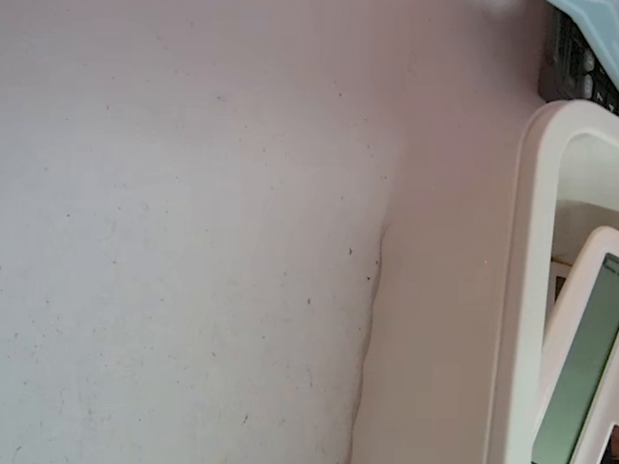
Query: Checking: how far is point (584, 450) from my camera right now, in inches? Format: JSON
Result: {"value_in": 9.6}
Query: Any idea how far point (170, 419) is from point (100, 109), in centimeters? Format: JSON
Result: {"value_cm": 12.6}
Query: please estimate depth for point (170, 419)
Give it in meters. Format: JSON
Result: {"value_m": 0.269}
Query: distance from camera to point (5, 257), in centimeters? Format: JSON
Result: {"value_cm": 25.5}
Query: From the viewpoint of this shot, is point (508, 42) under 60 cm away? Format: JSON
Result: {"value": true}
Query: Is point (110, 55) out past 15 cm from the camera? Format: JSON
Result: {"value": true}
